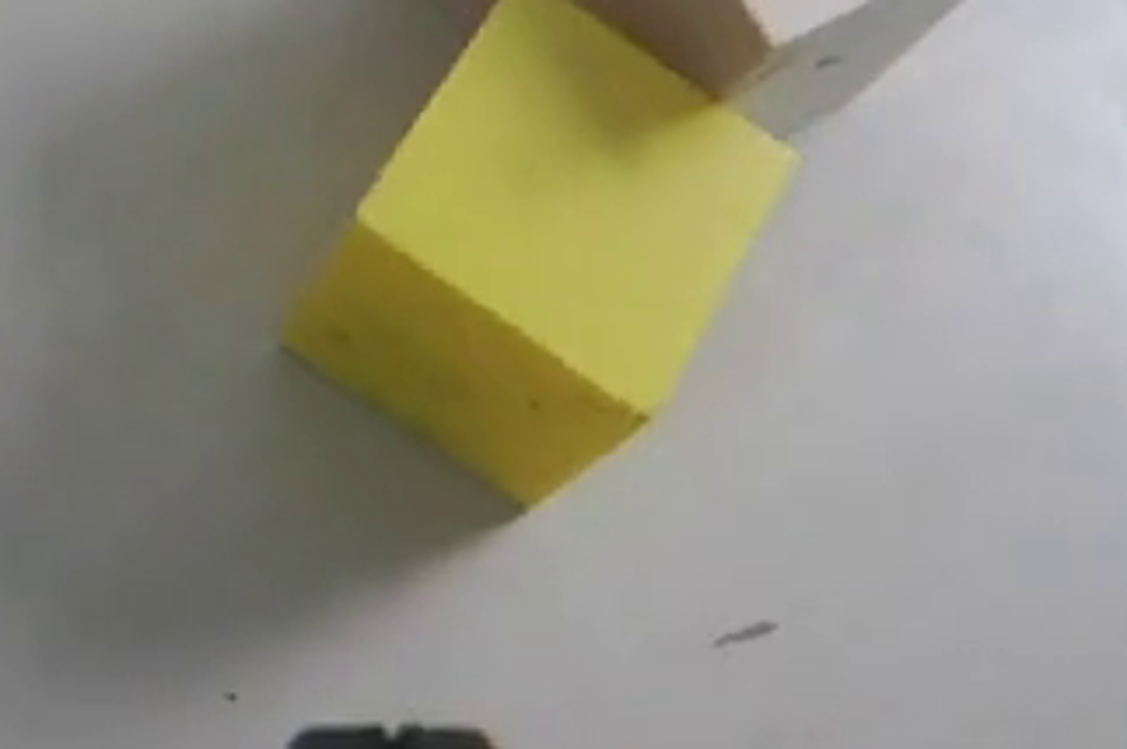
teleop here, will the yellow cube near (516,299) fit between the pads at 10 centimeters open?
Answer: Yep
